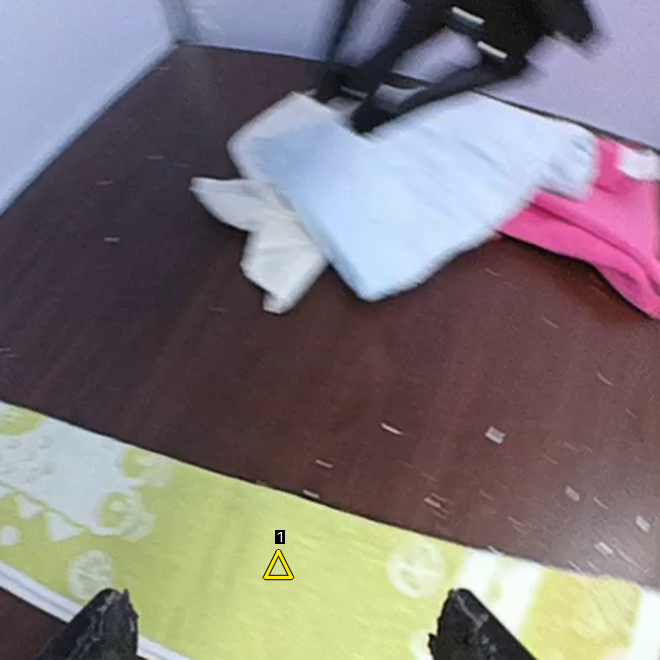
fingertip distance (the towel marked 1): 24 cm
